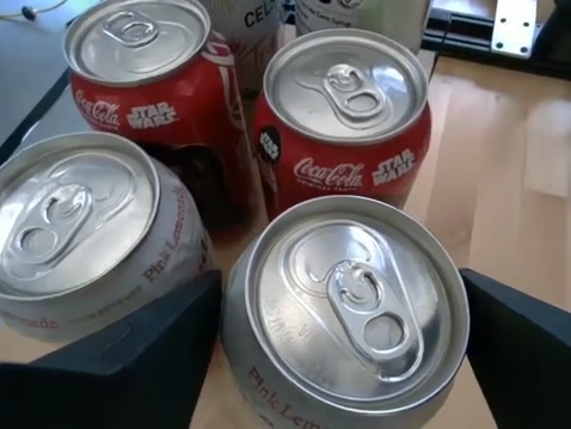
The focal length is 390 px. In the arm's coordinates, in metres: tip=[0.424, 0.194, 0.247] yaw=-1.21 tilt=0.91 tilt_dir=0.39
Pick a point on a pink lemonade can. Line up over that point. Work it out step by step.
Pink lemonade can: pixel (345, 302)
Spot straight below the gripper: (330, 285)
Error right in the picture: about 0.002 m
Error up in the picture: about -0.011 m
Picture right, in the arm's axes = (cos(yaw), sin(yaw)) = (cos(-1.21), sin(-1.21)) = (0.353, -0.936)
Picture up, in the arm's axes = (-sin(yaw), cos(yaw)) = (0.936, 0.353)
Move = error right * picture right + error up * picture up = 0.002 * (0.353, -0.936) + (-0.011) * (0.936, 0.353) = (-0.010, -0.006) m
Target = tip + move = (0.424, 0.194) + (-0.010, -0.006) = (0.414, 0.188) m
Distance to move = sqrt((-0.010)^2 + (-0.006)^2) = 0.012 m
Lined up before moving (within 0.02 m)? 0.012 < 0.02, so yes
